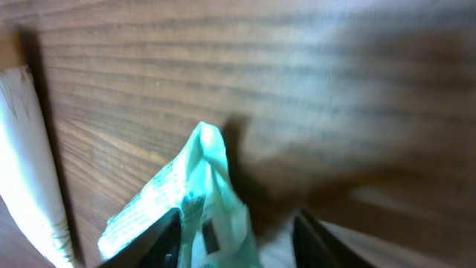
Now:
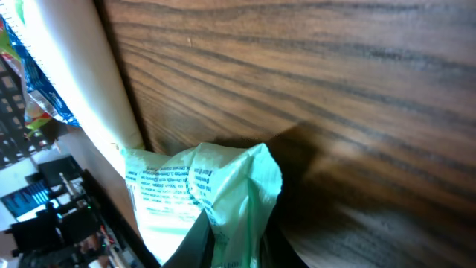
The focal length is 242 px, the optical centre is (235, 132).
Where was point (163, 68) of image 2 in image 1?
[98, 172]
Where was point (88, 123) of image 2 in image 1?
[18, 206]
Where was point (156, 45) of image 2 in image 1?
[95, 157]
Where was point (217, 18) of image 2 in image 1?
[140, 161]
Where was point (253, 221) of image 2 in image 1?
moved
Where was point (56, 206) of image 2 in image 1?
out of view
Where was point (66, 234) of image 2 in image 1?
out of view
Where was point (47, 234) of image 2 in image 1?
out of view
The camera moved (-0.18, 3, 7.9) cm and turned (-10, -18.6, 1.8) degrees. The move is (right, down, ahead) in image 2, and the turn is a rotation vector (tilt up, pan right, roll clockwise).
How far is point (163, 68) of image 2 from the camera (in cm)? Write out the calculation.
Match in image 1: (98, 172)
Lens distortion: small
Corrected for the turn = (98, 172) rotated by (10, 18.6, -1.8) degrees = (190, 130)
Shift in y = 130 - 68 = 62 px
Pixels from centre = 130 - 132 = -2 px
Depth = (focal length * move down - pixels from centre * move ahead) / shift = (242 * 3 - (-2) * 7.9) / 62 = (726 - (-15.8)) / 62 = 741.8 / 62 = 12.0 cm
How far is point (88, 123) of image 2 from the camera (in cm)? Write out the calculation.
Match in image 1: (18, 206)
Lens distortion: small
Corrected for the turn = (18, 206) rotated by (10, 18.6, -1.8) degrees = (137, 156)
Shift in x = 137 - 88 = 49 px
Pixels from centre = 137 - 235 = -98 px
Depth = (focal length * move right - pixels from centre * move ahead) / shift = (242 * (-0.18) - (-98) * 7.9) / 49 = (-43.56 - (-774.2)) / 49 = 730.64 / 49 = 14.9 cm
